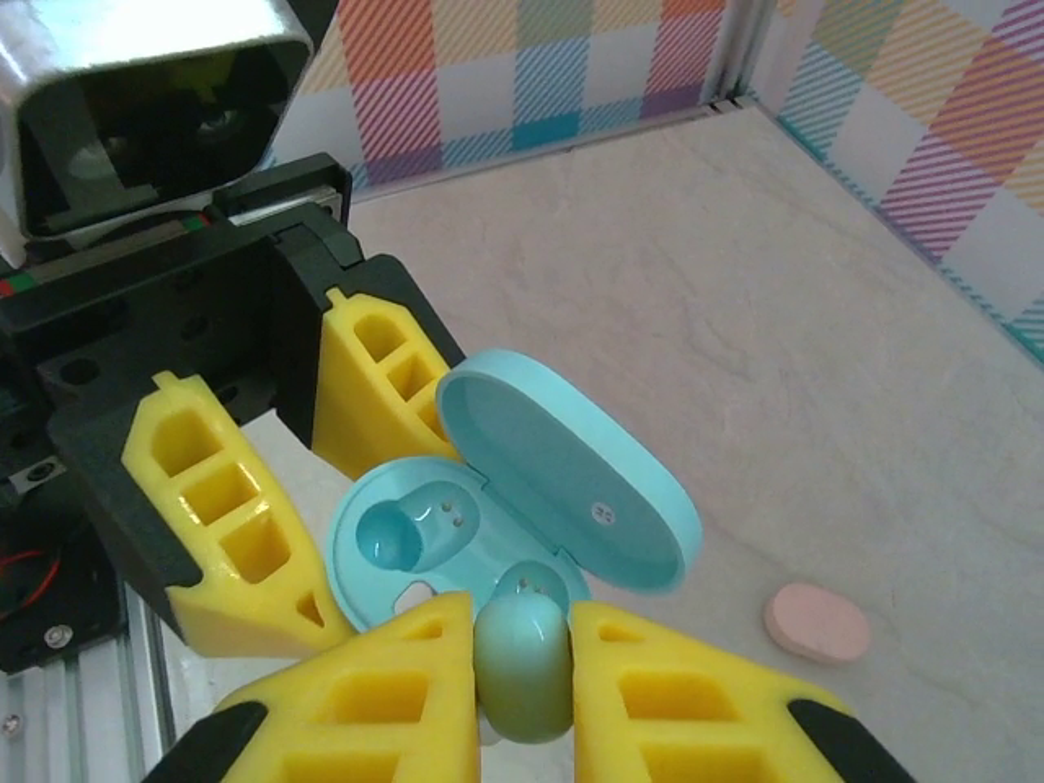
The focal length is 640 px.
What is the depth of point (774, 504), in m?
0.464
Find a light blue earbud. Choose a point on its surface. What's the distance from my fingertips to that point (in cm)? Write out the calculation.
Where the fingertips would meet: at (524, 635), depth ≈ 9.3 cm
Light blue earbud: at (522, 667), depth ≈ 8.2 cm
Forward = object depth − fingertip depth = 8.2 − 9.3 = -1.1 cm
Right of the fingertips ≈ 0.0 cm
Down from the fingertips ≈ 0.0 cm
Distance = √(forward² + right² + down²) = √((-1.1)² + 0.0² + 0.0²) = 1.1 cm
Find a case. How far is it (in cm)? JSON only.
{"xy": [410, 547], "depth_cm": 13.1}
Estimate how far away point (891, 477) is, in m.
0.479
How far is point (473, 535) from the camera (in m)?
0.129
